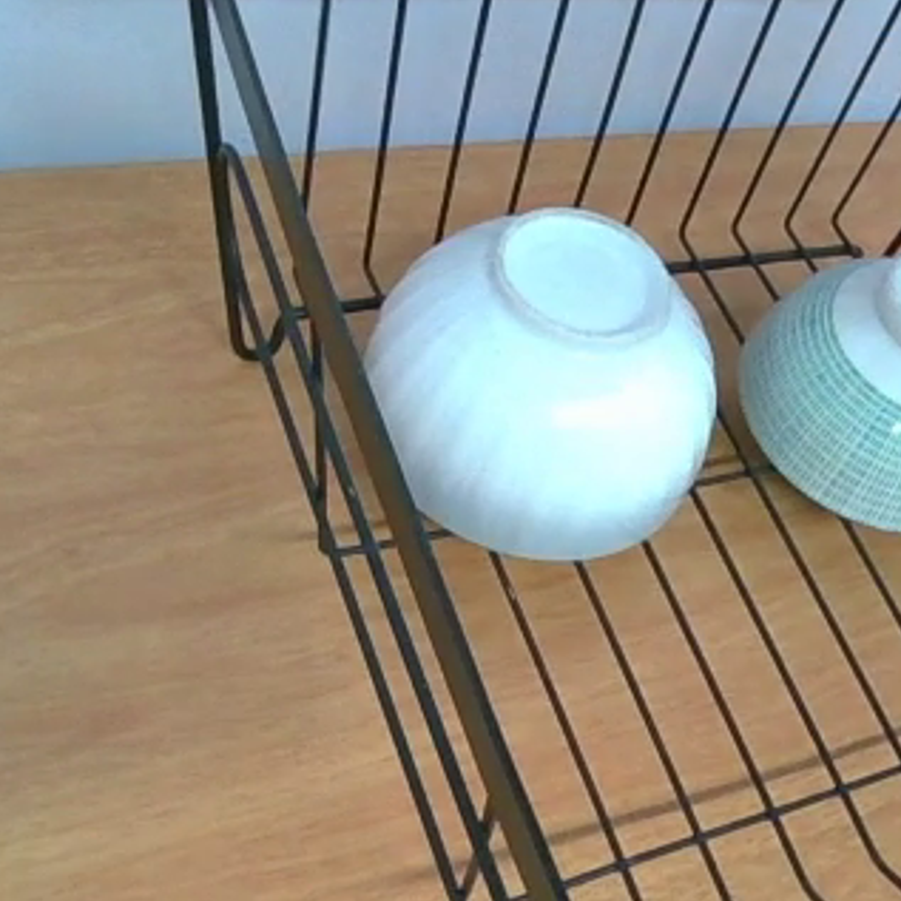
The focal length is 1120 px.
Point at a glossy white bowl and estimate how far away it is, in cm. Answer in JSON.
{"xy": [538, 356], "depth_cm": 31.8}
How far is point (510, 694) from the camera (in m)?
0.35
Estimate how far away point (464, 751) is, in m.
0.34
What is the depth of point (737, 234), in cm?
48.6
